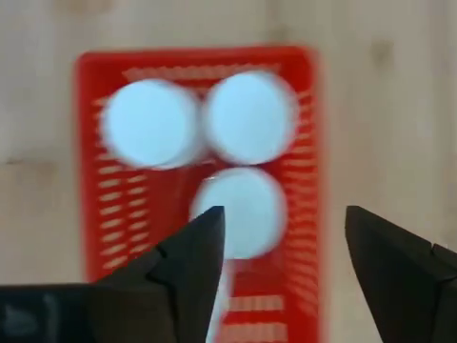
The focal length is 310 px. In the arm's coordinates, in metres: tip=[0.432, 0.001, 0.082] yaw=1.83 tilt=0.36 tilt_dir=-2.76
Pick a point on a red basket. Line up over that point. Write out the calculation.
Red basket: pixel (136, 205)
Spot straight below the gripper: (290, 213)
Gap right in the image ≈ -0.087 m
Gap up in the image ≈ -0.003 m
Image right, in the arm's axes = (cos(yaw), sin(yaw)) = (cos(1.83), sin(1.83)) = (-0.256, 0.967)
Image up, in the arm's axes = (-sin(yaw), cos(yaw)) = (-0.967, -0.256)
Move = gap right × image right + gap up × image up = -0.087 × (-0.256, 0.967) + (-0.003) × (-0.967, -0.256) = (0.025, -0.083) m
Target = tip + move = (0.432, 0.001) + (0.025, -0.083) = (0.457, -0.082) m
Length of the move = √(0.025² + (-0.083)²) = 0.087 m
Lined up to begin with (within 0.02 m)? 0.087 ≥ 0.02, so no
